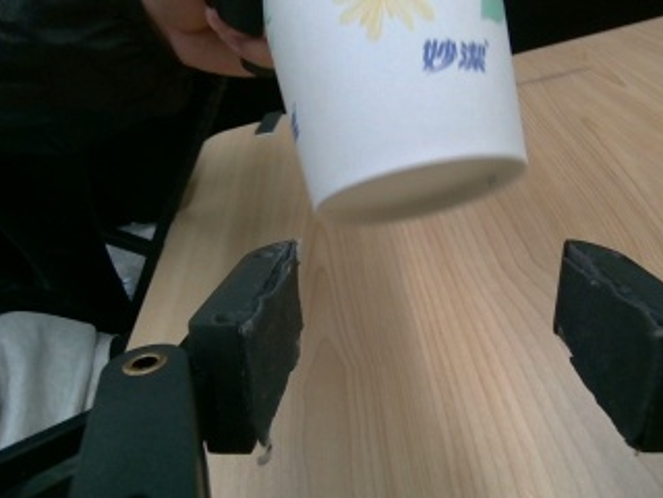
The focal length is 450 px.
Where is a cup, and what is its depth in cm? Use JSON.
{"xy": [411, 125], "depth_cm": 8.9}
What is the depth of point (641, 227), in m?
0.264
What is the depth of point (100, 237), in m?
0.439
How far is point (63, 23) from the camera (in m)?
0.233
